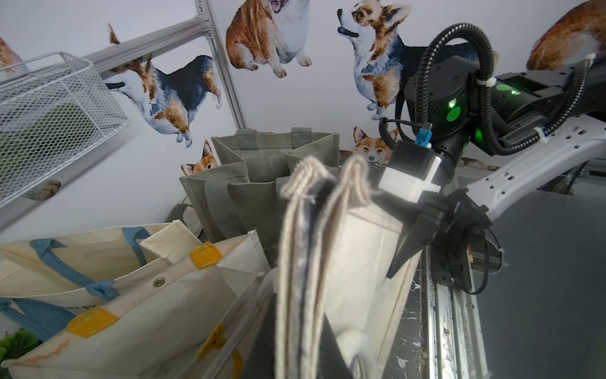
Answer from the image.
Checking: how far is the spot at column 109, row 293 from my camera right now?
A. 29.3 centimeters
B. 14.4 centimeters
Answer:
A. 29.3 centimeters
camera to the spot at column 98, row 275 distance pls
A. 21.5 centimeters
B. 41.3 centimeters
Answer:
B. 41.3 centimeters
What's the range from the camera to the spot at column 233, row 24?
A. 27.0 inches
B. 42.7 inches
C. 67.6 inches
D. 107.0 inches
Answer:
A. 27.0 inches
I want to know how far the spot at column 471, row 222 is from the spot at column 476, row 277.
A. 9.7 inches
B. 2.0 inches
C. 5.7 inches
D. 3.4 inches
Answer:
C. 5.7 inches
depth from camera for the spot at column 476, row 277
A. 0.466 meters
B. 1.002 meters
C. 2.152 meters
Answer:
A. 0.466 meters
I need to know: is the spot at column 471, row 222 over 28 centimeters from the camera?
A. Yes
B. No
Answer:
A. Yes
